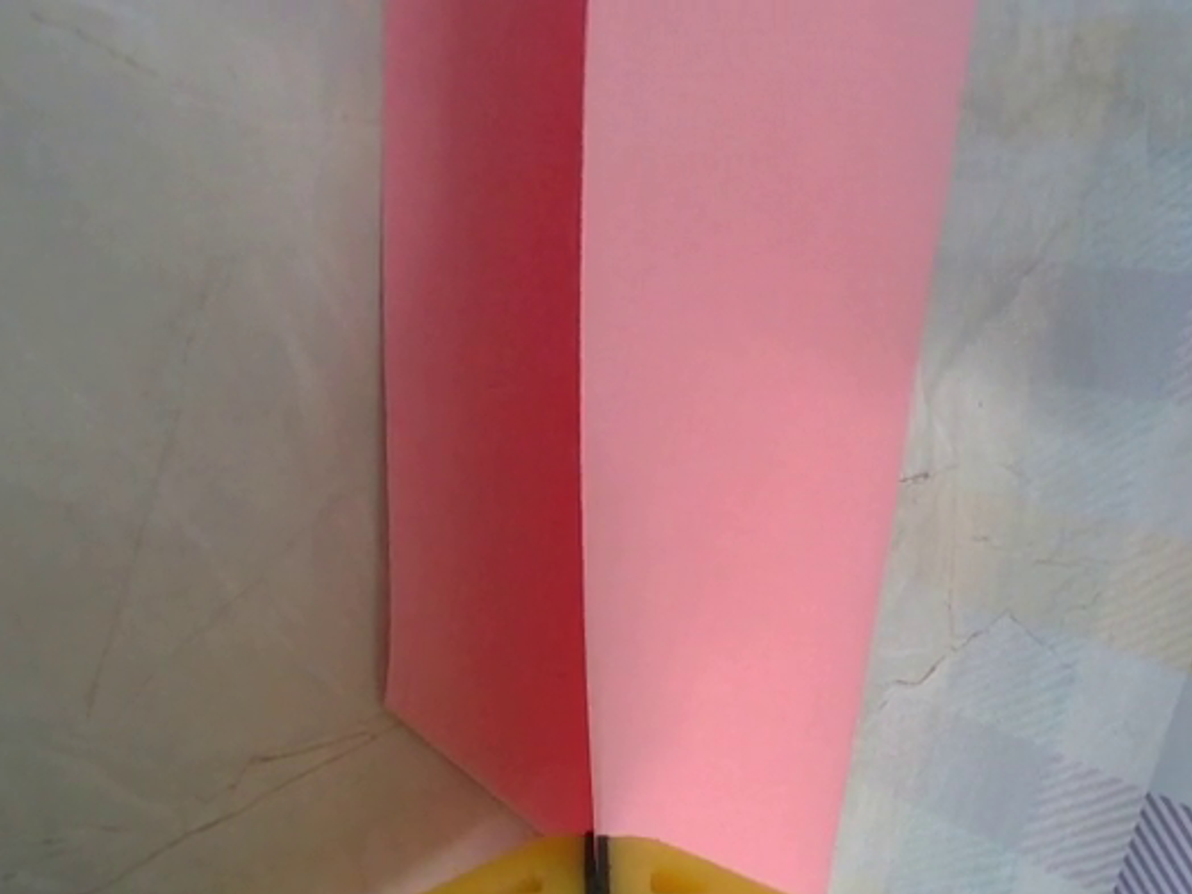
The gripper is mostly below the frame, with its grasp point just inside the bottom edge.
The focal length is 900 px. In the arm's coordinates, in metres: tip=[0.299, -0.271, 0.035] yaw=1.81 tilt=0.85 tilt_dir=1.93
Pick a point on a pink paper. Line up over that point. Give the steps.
Pink paper: at (770, 142)
Where the gripper would land: (488, 818)
Offset right in the image ≈ 0.044 m
Offset up in the image ≈ 0.074 m
Image right, in the arm's axes = (cos(yaw), sin(yaw)) = (cos(1.81), sin(1.81)) = (-0.237, 0.972)
Image up, in the arm's axes = (-sin(yaw), cos(yaw)) = (-0.972, -0.237)
Move = offset right × image right + offset up × image up = 0.044 × (-0.237, 0.972) + 0.074 × (-0.972, -0.237) = (-0.082, 0.025) m
Goal = tip + move = (0.299, -0.271) + (-0.082, 0.025) = (0.217, -0.246) m
Distance to move = √((-0.082)² + 0.025²) = 0.086 m
Lined up before moving (within 0.02 m)? 0.086 ≥ 0.02, so no
